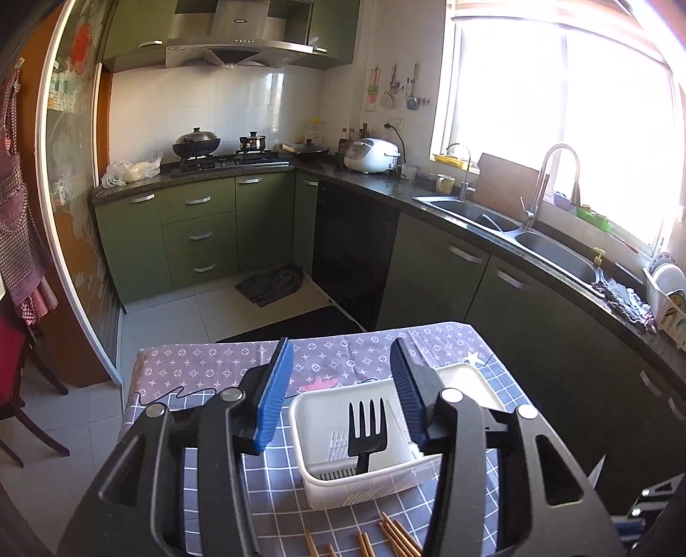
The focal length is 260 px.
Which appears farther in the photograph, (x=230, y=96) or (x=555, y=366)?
(x=230, y=96)

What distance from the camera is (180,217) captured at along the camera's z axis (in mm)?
1283

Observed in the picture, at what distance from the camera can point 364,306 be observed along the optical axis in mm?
1356

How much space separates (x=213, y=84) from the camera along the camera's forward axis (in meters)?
1.349

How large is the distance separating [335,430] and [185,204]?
1504 mm

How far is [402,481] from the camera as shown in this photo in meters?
0.158

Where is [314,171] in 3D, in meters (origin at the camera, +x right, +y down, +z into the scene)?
(-0.148, -0.627, 1.415)

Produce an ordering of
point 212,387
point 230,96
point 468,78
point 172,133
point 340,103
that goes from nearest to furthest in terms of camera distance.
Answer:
1. point 212,387
2. point 468,78
3. point 172,133
4. point 230,96
5. point 340,103

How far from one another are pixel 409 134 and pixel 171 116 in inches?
64.76

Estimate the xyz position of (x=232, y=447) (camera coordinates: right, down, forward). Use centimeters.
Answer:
(-2.9, 4.4, 5.6)

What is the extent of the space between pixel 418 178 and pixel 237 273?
133.1 centimetres

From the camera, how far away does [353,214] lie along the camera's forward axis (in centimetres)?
122.7

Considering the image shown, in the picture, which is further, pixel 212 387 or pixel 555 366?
pixel 555 366

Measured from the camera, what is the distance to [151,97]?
1.122 m

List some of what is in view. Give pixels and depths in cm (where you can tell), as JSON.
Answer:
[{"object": "white slotted basket", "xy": [300, 422], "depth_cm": 15.0}, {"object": "black fork", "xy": [367, 444]}, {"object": "sink", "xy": [515, 232], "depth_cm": 83.7}]

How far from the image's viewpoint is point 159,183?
1.109m

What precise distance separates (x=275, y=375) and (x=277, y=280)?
1786 millimetres

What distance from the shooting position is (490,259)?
72.1 cm
